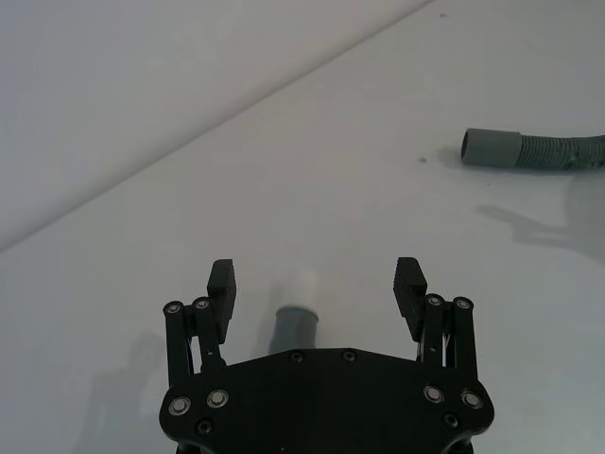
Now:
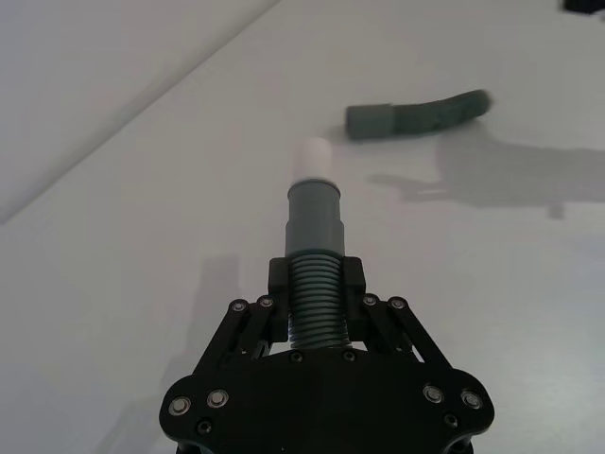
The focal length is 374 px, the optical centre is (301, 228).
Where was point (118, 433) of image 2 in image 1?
hidden
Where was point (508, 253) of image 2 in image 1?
out of view
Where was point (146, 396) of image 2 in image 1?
hidden
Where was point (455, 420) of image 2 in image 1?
on the gripper
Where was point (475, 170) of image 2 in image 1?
out of view
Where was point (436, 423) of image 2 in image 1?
on the gripper
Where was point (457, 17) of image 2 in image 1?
out of view
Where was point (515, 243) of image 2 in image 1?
out of view
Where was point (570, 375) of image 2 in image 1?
out of view
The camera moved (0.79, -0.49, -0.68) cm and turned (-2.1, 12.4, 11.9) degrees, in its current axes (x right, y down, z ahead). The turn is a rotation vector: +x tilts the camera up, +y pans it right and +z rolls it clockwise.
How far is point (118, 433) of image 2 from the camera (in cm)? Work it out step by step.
In image 1: hidden, so can't triangulate
Depth by eye ≈ 17.4 cm
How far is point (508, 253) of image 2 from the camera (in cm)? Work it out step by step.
In image 1: out of view, so can't triangulate
Depth by eye ≈ 26.4 cm
